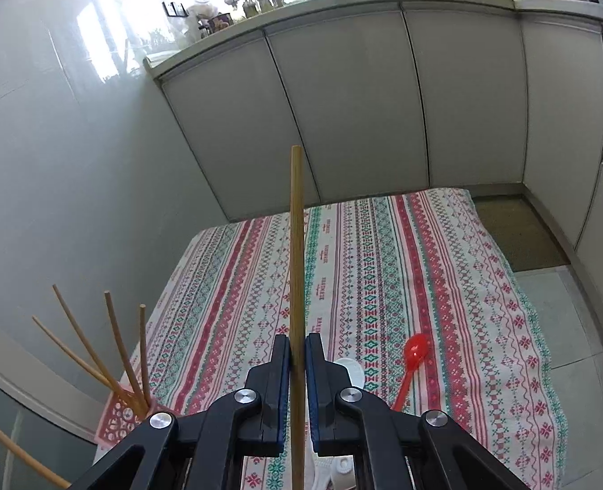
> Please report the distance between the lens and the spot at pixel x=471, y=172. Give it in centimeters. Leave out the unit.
84.0
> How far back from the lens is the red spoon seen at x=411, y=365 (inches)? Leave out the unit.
10.5
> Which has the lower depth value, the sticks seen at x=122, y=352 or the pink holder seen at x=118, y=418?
sticks
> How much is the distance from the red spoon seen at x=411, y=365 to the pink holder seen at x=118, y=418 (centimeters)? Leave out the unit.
34.2
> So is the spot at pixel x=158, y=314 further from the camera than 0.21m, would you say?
Yes
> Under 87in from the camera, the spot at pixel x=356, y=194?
Yes
